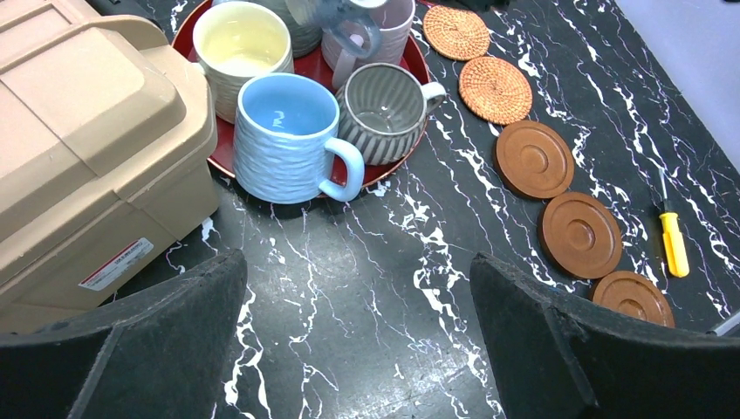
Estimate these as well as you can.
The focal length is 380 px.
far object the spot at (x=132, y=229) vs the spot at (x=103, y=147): spot at (x=132, y=229)
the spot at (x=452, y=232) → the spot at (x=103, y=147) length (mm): 347
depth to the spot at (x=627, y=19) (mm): 615
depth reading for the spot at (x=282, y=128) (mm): 386
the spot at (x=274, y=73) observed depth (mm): 354
